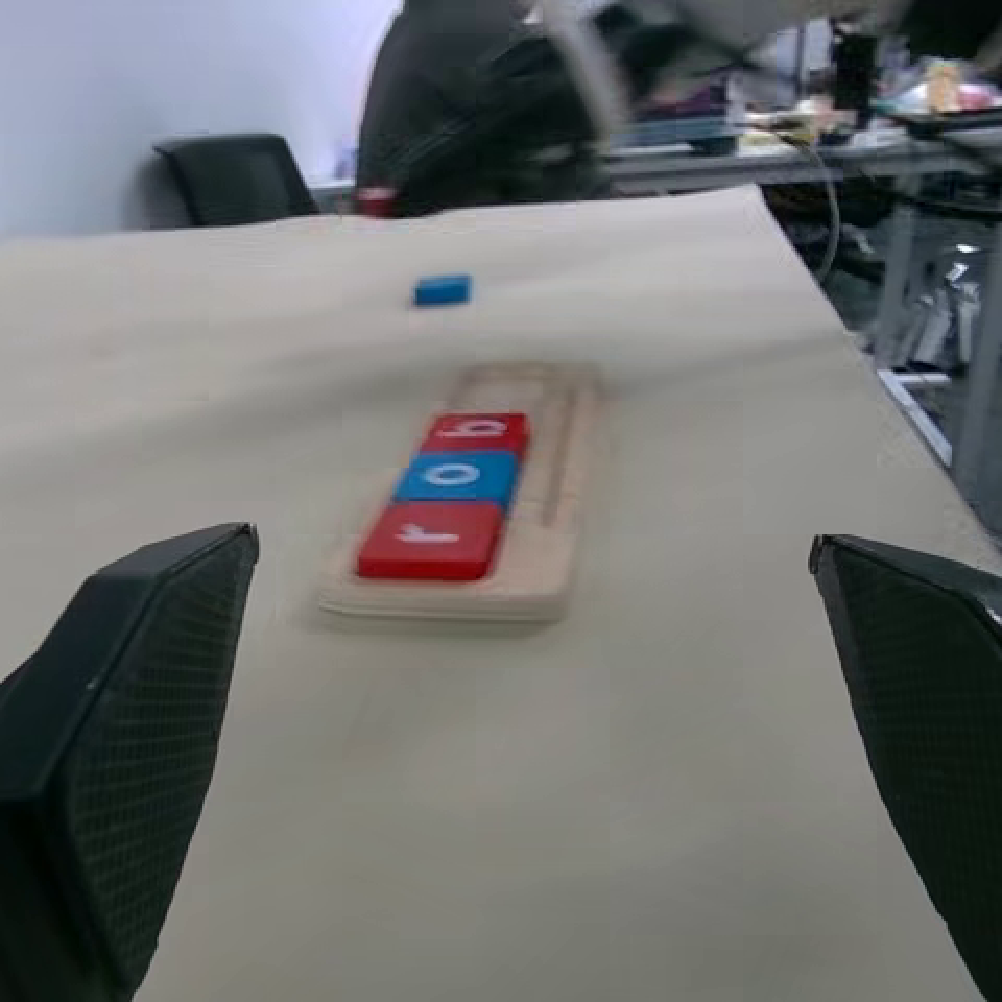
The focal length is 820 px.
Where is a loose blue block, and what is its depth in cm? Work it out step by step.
Pixel: (443, 287)
Edge pixels: (411, 294), (471, 288)
Size in pixels = sqrt((471 - 411)**2 + (294 - 288)**2) = 60 px
Real size ~ 3.0 cm
Depth = focal length * real size / size in pixels = 820 * 3.0 / 60 = 41.0 cm
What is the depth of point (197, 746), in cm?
7.8
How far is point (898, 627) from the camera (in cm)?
8.0
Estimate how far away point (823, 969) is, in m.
0.08
